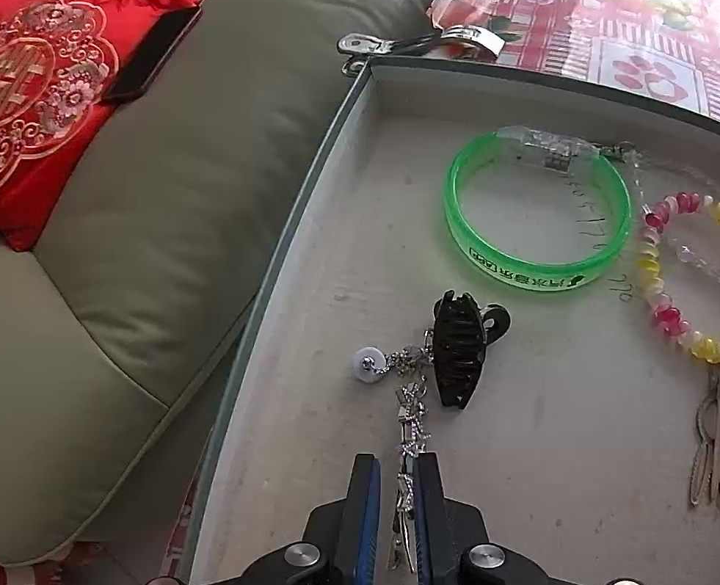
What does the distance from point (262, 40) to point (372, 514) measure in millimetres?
477

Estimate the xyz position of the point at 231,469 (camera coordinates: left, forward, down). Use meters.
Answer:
(0.044, 0.137, 0.057)

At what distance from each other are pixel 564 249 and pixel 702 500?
11.2cm

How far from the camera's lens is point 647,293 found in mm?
147

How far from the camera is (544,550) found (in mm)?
123

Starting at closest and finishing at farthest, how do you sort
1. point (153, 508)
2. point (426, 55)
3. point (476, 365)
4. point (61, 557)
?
point (476, 365)
point (426, 55)
point (153, 508)
point (61, 557)

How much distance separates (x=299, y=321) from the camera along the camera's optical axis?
168 mm

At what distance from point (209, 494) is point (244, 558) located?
0.117 ft

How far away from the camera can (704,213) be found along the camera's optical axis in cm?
14.9

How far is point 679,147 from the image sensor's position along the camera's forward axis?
16.4cm

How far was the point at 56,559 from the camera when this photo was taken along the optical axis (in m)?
0.48

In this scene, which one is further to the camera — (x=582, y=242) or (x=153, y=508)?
(x=153, y=508)

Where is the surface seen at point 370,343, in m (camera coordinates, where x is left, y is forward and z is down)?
(-0.004, 0.166, 0.019)

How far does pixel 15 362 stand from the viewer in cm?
32.6

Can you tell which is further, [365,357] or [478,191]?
[478,191]

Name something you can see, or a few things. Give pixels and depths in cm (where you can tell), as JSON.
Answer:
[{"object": "green bangle", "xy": [541, 217]}, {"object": "grey tray", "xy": [613, 510], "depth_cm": 12.3}, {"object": "silver chain", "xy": [412, 430]}, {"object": "red cushion", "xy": [12, 100]}, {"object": "pink-and-yellow bead bracelet", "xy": [702, 283]}, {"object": "sofa", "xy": [115, 261], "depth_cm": 36.1}]

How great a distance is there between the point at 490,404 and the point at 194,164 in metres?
0.34

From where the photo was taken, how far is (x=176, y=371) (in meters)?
0.35
